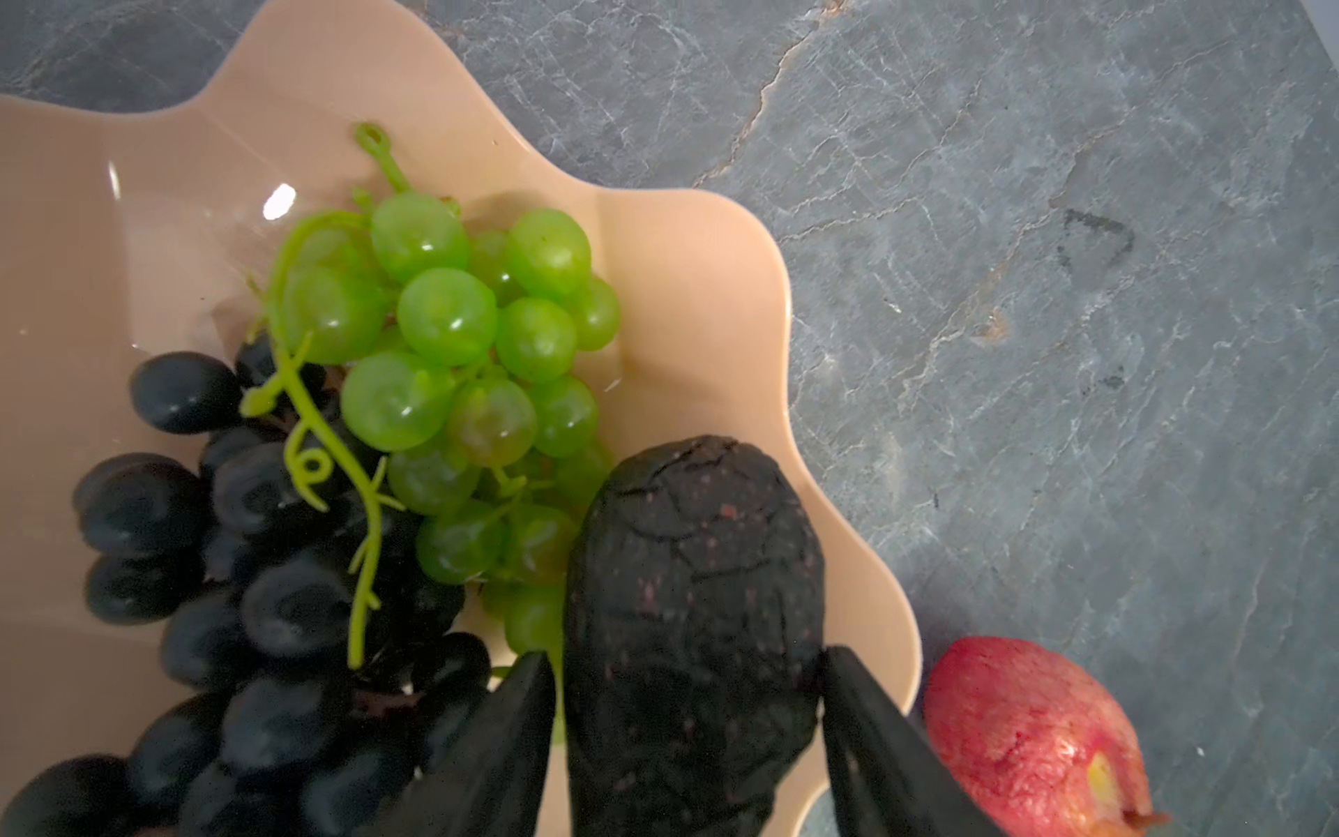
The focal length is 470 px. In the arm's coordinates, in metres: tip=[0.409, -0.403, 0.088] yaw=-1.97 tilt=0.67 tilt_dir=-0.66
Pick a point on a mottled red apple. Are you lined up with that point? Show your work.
Mottled red apple: pixel (1034, 742)
Where the gripper would land, going straight down: (671, 685)
Gap right in the picture ≈ 0.109 m
Gap up in the picture ≈ -0.030 m
Picture right, in the arm's axes = (cos(yaw), sin(yaw)) = (cos(-1.97), sin(-1.97)) = (-0.389, -0.921)
Picture up, in the arm's axes = (-sin(yaw), cos(yaw)) = (0.921, -0.389)
Move = gap right × picture right + gap up × picture up = 0.109 × (-0.389, -0.921) + (-0.030) × (0.921, -0.389) = (-0.070, -0.089) m
Target = tip + move = (0.409, -0.403) + (-0.070, -0.089) = (0.339, -0.492) m
Distance to move = √((-0.070)² + (-0.089)²) = 0.113 m
Lined up (within 0.02 m)? 0.113 ≥ 0.02, so no
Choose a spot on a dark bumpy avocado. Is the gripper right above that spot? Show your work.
Dark bumpy avocado: pixel (694, 577)
Where the gripper would land, going straight down: (671, 685)
Gap right in the picture ≈ 0.001 m
Gap up in the picture ≈ 0.022 m
Picture right, in the arm's axes = (cos(yaw), sin(yaw)) = (cos(-1.97), sin(-1.97)) = (-0.389, -0.921)
Picture up, in the arm's axes = (-sin(yaw), cos(yaw)) = (0.921, -0.389)
Move = gap right × picture right + gap up × picture up = 0.001 × (-0.389, -0.921) + 0.022 × (0.921, -0.389) = (0.020, -0.009) m
Target = tip + move = (0.409, -0.403) + (0.020, -0.009) = (0.429, -0.412) m
Distance to move = √(0.020² + (-0.009)²) = 0.022 m
Lined up (within 0.02 m)? 0.022 ≥ 0.02, so no
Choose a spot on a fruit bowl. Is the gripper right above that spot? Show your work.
Fruit bowl: pixel (150, 207)
Where the gripper would land, going straight down: (671, 685)
Gap right in the picture ≈ -0.117 m
Gap up in the picture ≈ 0.097 m
Picture right, in the arm's axes = (cos(yaw), sin(yaw)) = (cos(-1.97), sin(-1.97)) = (-0.389, -0.921)
Picture up, in the arm's axes = (-sin(yaw), cos(yaw)) = (0.921, -0.389)
Move = gap right × picture right + gap up × picture up = -0.117 × (-0.389, -0.921) + 0.097 × (0.921, -0.389) = (0.135, 0.070) m
Target = tip + move = (0.409, -0.403) + (0.135, 0.070) = (0.544, -0.333) m
Distance to move = √(0.135² + 0.070²) = 0.152 m
Lined up (within 0.02 m)? 0.152 ≥ 0.02, so no
